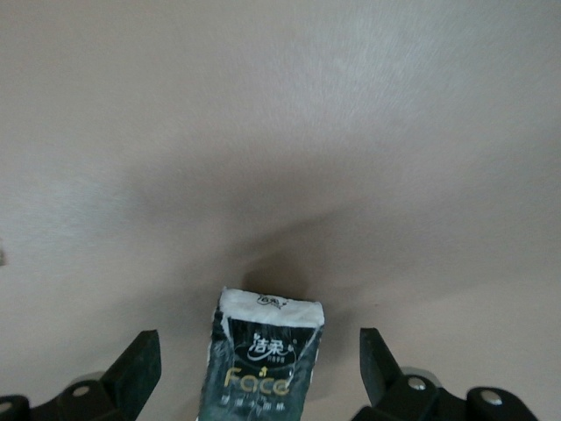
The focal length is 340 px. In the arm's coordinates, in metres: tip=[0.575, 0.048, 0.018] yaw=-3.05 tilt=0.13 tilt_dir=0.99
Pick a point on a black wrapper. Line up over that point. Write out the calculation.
Black wrapper: at (263, 369)
Spot straight below the gripper: (260, 333)
Offset right in the image ~ 0.001 m
Offset up in the image ~ -0.019 m
Image right, in the arm's axes = (cos(yaw), sin(yaw)) = (cos(-3.05), sin(-3.05)) = (-0.996, -0.091)
Image up, in the arm's axes = (-sin(yaw), cos(yaw)) = (0.091, -0.996)
Move = offset right * image right + offset up * image up = 0.001 * (-0.996, -0.091) + (-0.019) * (0.091, -0.996) = (-0.003, 0.019) m
New position = tip + move = (0.575, 0.048) + (-0.003, 0.019) = (0.572, 0.067) m
Length of the move = sqrt((-0.003)**2 + 0.019**2) = 0.019 m
Already lined up (within 0.02 m)? 0.019 < 0.02, so yes
